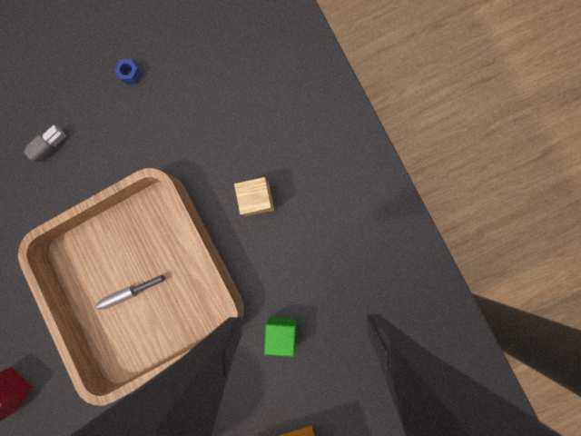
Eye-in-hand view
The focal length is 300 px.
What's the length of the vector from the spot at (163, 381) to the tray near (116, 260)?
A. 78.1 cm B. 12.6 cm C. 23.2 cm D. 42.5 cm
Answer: C.
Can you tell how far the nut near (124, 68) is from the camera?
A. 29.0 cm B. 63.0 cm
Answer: A.
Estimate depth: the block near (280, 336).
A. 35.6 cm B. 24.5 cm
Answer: B.
